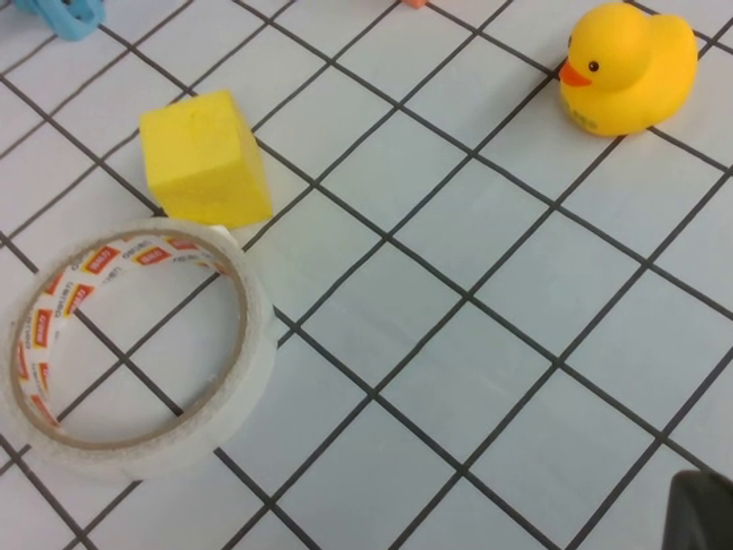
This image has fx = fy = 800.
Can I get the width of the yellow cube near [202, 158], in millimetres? I'd estimate 44 millimetres.
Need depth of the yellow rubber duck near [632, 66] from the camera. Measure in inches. Estimated at 10.6 inches.
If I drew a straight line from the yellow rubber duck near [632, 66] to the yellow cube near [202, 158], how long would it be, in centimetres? I get 14.8 centimetres.
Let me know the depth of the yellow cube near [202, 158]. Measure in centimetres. It's about 27.3 centimetres away.
